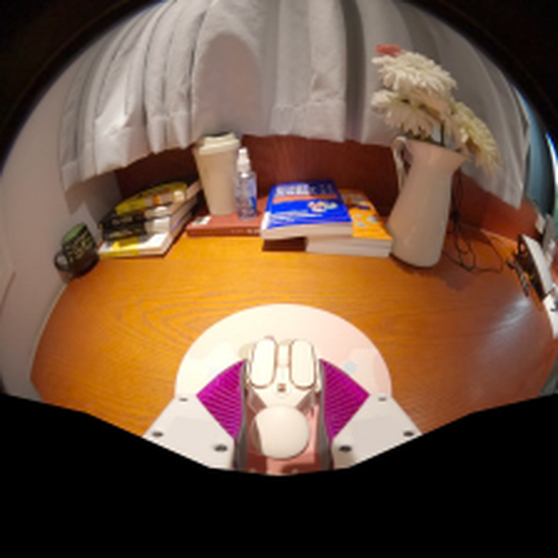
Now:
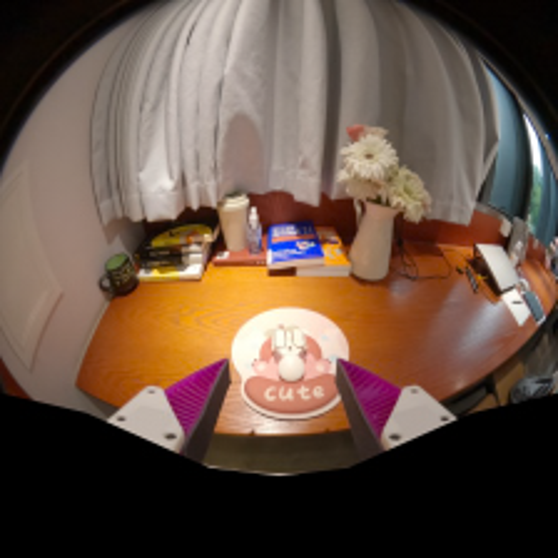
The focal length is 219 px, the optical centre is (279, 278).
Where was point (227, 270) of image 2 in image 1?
[205, 242]
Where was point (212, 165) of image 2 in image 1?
[184, 92]
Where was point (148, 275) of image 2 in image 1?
[108, 249]
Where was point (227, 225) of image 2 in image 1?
[207, 176]
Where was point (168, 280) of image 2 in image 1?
[126, 255]
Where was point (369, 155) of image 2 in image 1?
[418, 67]
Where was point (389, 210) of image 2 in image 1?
[451, 155]
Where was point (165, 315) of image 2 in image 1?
[110, 304]
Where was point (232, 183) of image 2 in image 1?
[215, 119]
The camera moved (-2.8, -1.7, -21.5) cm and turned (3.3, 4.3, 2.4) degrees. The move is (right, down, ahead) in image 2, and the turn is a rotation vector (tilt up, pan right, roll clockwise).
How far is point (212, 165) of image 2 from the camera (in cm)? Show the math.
In image 1: (184, 92)
Lens distortion: too large to triangulate
Depth by eye ≈ 43.5 cm
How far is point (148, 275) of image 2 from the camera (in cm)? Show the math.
In image 1: (108, 249)
Lens distortion: too large to triangulate
Depth by eye ≈ 56.0 cm
